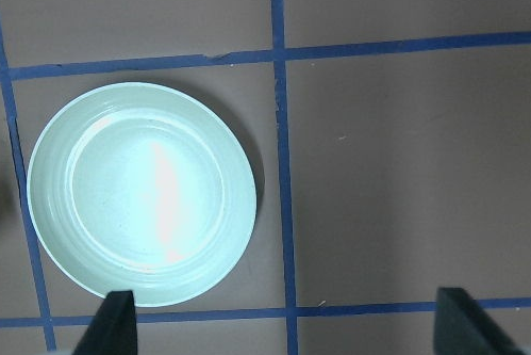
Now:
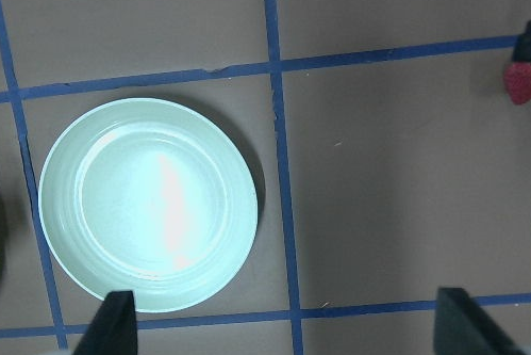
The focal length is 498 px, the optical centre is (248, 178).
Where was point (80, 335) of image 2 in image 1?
[71, 330]
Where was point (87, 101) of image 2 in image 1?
[80, 84]
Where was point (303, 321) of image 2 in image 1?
[299, 319]
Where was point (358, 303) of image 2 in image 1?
[355, 302]
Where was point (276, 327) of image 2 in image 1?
[270, 325]
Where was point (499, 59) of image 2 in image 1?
[512, 55]
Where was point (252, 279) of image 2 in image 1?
[248, 275]
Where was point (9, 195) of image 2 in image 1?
out of view
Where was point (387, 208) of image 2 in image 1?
[390, 206]
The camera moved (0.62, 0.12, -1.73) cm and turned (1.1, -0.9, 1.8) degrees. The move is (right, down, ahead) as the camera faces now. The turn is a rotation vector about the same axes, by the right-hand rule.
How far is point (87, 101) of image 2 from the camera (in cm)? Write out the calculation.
In image 1: (80, 84)
Lens distortion: small
Corrected for the turn = (80, 84) rotated by (-1.1, 0.9, -1.8) degrees = (87, 99)
Shift in y = 99 - 101 = -2 px, too small to triangulate
Depth by eye ~ 44.8 cm
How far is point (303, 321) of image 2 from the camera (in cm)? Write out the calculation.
In image 1: (299, 319)
Lens distortion: small
Corrected for the turn = (299, 319) rotated by (-1.1, 0.9, -1.8) degrees = (312, 328)
Shift in x = 312 - 303 = 9 px, too small to triangulate
Depth by eye ~ 48.6 cm
